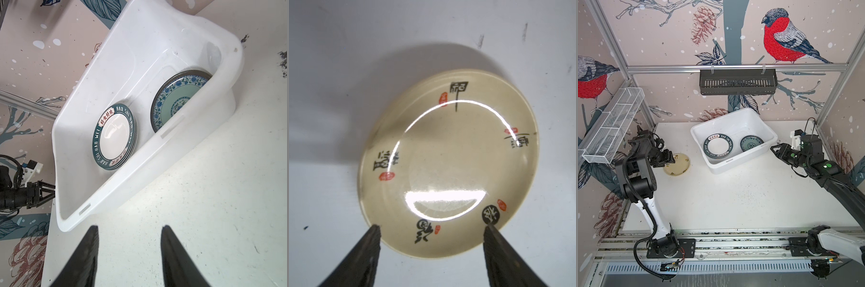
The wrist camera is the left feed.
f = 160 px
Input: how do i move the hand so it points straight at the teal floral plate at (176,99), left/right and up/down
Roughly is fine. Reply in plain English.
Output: 4 inches to the right and 0 inches up should do it.
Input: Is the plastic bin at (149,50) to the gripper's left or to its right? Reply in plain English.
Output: Right, no doubt.
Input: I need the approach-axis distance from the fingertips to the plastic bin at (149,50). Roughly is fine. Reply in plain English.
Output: Approx. 16 inches.
